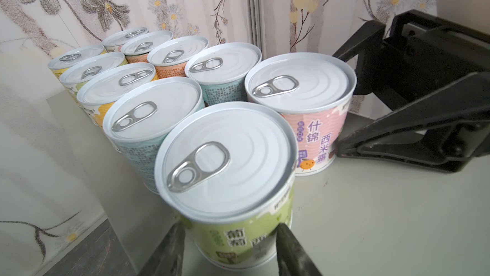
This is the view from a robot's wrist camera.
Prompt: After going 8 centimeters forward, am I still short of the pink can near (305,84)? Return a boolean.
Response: False

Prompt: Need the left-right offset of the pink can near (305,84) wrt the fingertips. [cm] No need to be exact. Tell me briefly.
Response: Maybe 5 centimeters to the right.

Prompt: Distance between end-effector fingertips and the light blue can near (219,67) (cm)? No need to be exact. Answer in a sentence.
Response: It measures 13 centimeters.

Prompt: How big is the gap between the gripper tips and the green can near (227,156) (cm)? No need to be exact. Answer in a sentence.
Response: It's 3 centimeters.

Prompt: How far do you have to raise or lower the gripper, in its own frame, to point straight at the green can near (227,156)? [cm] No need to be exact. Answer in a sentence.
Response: It's 3 centimeters up in the gripper's frame.

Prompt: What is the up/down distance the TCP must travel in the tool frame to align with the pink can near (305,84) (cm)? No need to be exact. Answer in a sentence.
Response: It's 5 centimeters up.

